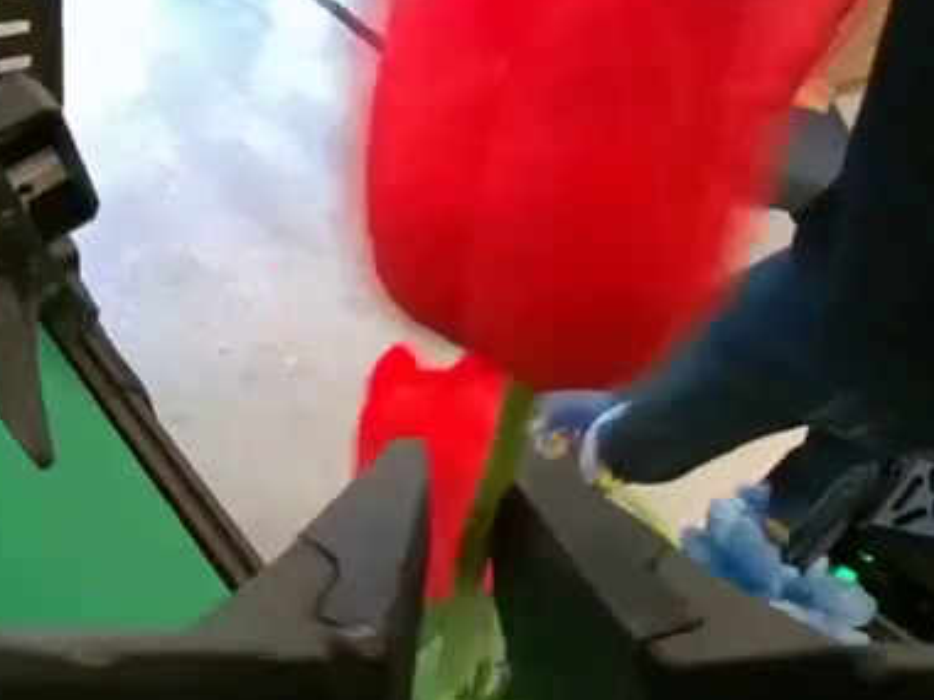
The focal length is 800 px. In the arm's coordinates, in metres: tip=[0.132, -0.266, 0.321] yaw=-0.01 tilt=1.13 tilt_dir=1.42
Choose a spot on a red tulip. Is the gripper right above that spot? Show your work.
Red tulip: at (603, 114)
Where the gripper would land: (437, 479)
Offset right in the image: about -0.008 m (measured in the arm's xy plane; from this camera angle, the point appears right of the landing spot)
Offset up in the image: about -0.004 m
Image right, in the arm's axes = (cos(yaw), sin(yaw)) = (cos(-0.01), sin(-0.01)) = (1.000, -0.010)
Image up, in the arm's axes = (-sin(yaw), cos(yaw)) = (0.010, 1.000)
Move = offset right * image right + offset up * image up = -0.008 * (1.000, -0.010) + (-0.004) * (0.010, 1.000) = (-0.008, -0.004) m
New position = tip + move = (0.132, -0.266) + (-0.008, -0.004) = (0.124, -0.270) m
Distance to move = sqrt((-0.008)^2 + (-0.004)^2) = 0.009 m
Lined up (within 0.02 m)? 0.009 < 0.02, so yes
